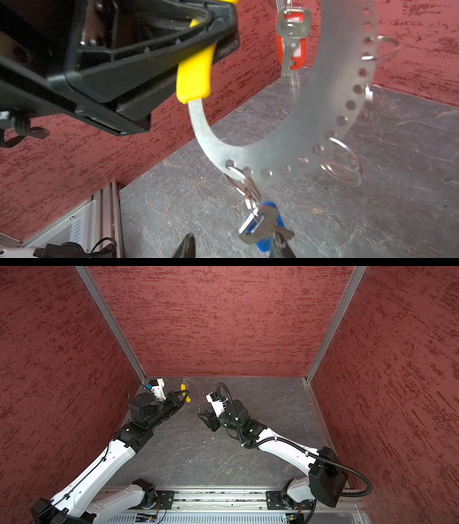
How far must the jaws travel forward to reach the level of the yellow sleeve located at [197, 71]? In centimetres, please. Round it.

~4 cm.

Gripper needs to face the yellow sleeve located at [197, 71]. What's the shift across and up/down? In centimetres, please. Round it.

Left by 1 cm, up by 7 cm.

